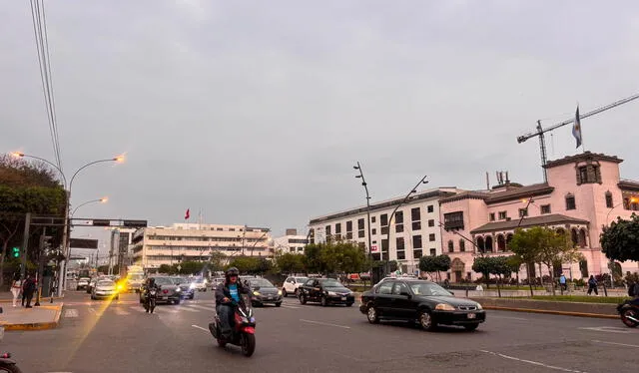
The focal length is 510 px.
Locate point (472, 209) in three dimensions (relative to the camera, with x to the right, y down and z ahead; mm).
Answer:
(22311, 3416, 73625)

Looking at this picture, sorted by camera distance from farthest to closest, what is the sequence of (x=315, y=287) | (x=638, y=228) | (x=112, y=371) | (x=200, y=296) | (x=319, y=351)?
(x=200, y=296), (x=315, y=287), (x=638, y=228), (x=319, y=351), (x=112, y=371)

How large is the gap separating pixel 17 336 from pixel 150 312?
8429mm

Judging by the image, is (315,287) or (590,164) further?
(590,164)

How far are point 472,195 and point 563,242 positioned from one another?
44.5 meters

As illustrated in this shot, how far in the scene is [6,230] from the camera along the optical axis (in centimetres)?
4597

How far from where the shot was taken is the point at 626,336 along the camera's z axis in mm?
12805

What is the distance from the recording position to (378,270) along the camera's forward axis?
1874 inches

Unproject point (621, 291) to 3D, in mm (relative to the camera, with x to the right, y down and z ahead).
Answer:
(25623, 8936, 42906)

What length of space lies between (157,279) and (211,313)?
10.7m

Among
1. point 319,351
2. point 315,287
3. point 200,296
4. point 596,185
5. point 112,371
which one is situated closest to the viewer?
point 112,371

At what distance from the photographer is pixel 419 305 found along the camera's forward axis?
14633mm

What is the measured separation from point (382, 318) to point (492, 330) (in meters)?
3.47

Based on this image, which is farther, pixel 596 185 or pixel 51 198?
pixel 596 185

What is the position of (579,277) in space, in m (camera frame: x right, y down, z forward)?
(29.70, 10.43, 57.75)

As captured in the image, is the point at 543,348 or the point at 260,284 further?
the point at 260,284

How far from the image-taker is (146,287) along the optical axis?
24.3m

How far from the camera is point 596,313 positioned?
1953 centimetres

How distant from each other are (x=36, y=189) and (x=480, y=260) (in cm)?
4365

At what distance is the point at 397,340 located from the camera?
12.1m

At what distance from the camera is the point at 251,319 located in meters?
9.84

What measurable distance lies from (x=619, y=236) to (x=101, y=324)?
23517 millimetres

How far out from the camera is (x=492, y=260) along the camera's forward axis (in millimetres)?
53875
